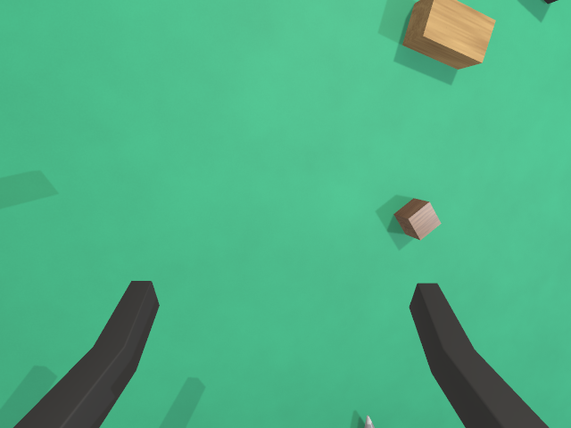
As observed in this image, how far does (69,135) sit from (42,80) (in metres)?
0.030

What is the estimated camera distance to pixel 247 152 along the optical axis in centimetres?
22.5

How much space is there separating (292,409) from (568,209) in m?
0.289

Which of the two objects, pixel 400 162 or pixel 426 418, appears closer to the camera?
pixel 400 162

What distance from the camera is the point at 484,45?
0.232 m

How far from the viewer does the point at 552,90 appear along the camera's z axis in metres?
0.282

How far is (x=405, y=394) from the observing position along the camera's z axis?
29.8 cm

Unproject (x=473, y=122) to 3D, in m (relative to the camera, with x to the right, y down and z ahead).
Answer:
(0.141, -0.069, 0.267)

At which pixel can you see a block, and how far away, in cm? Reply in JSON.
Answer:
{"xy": [417, 218], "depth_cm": 24.8}

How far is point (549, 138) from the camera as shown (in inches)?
11.42

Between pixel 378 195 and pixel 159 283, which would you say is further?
pixel 378 195

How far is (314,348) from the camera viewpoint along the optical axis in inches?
10.43

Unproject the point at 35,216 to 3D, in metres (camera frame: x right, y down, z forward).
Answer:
(-0.140, 0.001, 0.199)

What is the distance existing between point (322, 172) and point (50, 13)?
0.572ft

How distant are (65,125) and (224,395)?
0.660 ft

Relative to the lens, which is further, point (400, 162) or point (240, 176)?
point (400, 162)

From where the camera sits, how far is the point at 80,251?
8.20 inches

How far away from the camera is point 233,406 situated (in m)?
0.255
